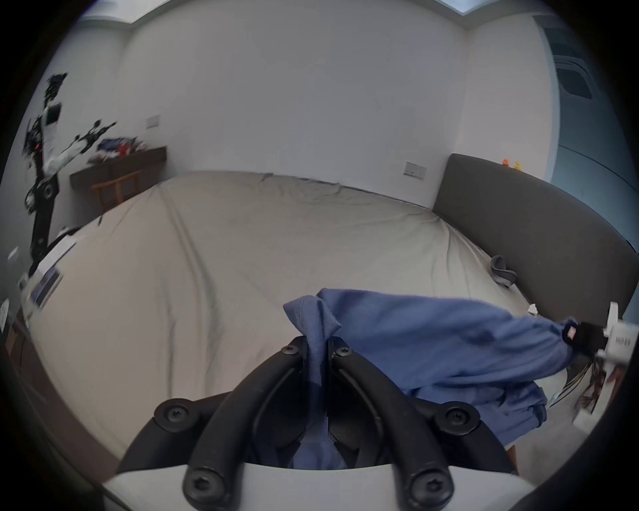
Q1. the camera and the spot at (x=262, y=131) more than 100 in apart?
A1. no

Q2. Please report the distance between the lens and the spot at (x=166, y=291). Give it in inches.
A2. 11.6 in, roughly.

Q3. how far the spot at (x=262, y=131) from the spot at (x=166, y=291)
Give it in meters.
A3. Estimated: 1.222 m.

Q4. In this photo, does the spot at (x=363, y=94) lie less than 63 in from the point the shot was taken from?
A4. yes

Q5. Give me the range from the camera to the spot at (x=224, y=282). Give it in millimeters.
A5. 357 mm from the camera.

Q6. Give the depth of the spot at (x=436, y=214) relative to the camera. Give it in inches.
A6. 50.5 in or so.

